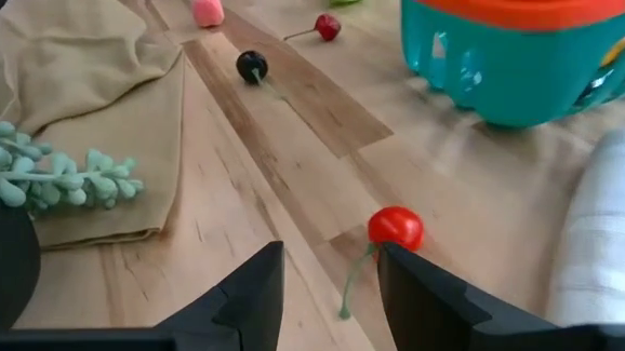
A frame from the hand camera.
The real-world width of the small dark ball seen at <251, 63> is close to 0.025 meters.
